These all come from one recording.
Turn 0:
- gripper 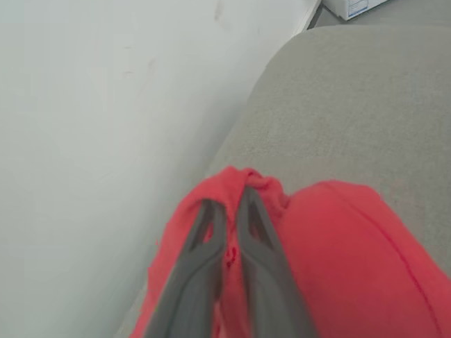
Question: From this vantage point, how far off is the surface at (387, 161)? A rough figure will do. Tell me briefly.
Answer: About 40 centimetres from the camera.

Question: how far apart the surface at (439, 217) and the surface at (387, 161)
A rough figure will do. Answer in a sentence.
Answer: It comes to 9 centimetres.

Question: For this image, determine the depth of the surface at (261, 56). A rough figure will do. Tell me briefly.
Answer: Close to 73 centimetres.

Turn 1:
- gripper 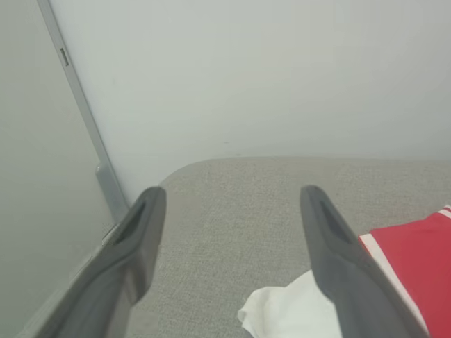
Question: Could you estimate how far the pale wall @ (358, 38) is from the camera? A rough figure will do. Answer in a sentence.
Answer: I'd say 53 centimetres.

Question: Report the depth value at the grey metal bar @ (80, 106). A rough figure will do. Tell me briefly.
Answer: 80 centimetres.

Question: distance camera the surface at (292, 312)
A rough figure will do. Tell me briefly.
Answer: Estimated at 24 centimetres.

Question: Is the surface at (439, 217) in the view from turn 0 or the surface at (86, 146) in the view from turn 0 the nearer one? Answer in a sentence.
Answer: I'd say the surface at (439, 217) in the view from turn 0.

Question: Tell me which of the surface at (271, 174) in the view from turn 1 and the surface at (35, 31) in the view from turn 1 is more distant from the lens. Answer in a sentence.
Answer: It's the surface at (35, 31) in the view from turn 1.

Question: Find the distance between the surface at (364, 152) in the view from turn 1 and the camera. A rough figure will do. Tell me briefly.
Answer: Somewhere near 62 centimetres.

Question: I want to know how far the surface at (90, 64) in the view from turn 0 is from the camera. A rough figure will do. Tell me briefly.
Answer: 43 centimetres or so.

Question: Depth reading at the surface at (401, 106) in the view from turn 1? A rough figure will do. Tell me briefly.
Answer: 56 centimetres from the camera.

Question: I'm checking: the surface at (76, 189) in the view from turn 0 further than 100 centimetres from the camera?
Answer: Nope.

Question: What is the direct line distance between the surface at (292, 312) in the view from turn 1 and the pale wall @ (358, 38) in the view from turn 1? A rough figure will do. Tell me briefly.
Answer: Just about 46 centimetres.

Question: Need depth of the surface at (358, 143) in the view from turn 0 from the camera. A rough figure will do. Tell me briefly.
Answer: Close to 42 centimetres.

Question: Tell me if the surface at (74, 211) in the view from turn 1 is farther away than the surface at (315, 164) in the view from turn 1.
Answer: Yep.

